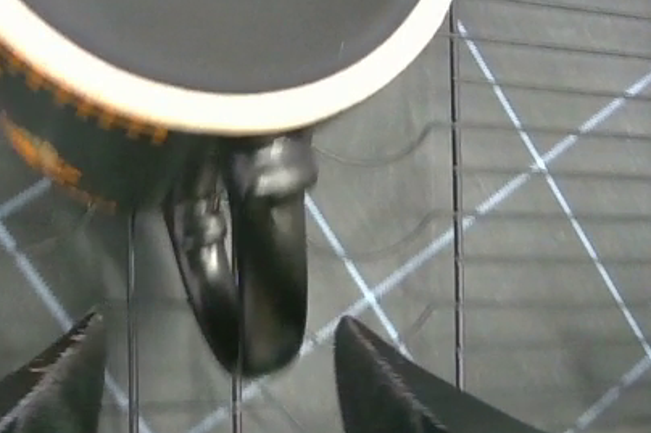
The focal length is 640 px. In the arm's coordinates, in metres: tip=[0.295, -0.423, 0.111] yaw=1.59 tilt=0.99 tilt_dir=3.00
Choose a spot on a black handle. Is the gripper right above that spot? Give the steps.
Black handle: at (252, 306)
Going straight down, the gripper lands at: (161, 331)
Error right in the picture ≈ 0.004 m
Error up in the picture ≈ 0.007 m
Picture right, in the arm's axes = (cos(yaw), sin(yaw)) = (cos(1.59), sin(1.59)) = (-0.019, 1.000)
Picture up, in the arm's axes = (-sin(yaw), cos(yaw)) = (-1.000, -0.019)
Move = error right · picture right + error up · picture up = 0.004 · (-0.019, 1.000) + 0.007 · (-1.000, -0.019) = (-0.007, 0.004) m
Target = tip + move = (0.295, -0.423) + (-0.007, 0.004) = (0.288, -0.419) m
Distance to move = √((-0.007)² + 0.004²) = 0.008 m
Lined up (within 0.02 m)? 0.008 < 0.02, so yes
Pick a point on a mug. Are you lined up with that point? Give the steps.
Mug: at (165, 24)
Going straight down, the gripper lands at: (161, 331)
Error right in the picture ≈ -0.020 m
Error up in the picture ≈ 0.054 m
Picture right, in the arm's axes = (cos(yaw), sin(yaw)) = (cos(1.59), sin(1.59)) = (-0.019, 1.000)
Picture up, in the arm's axes = (-sin(yaw), cos(yaw)) = (-1.000, -0.019)
Move = error right · picture right + error up · picture up = -0.020 · (-0.019, 1.000) + 0.054 · (-1.000, -0.019) = (-0.054, -0.021) m
Target = tip + move = (0.295, -0.423) + (-0.054, -0.021) = (0.241, -0.444) m
Distance to move = √((-0.054)² + (-0.021)²) = 0.058 m
Lined up (within 0.02 m)? 0.058 ≥ 0.02, so no
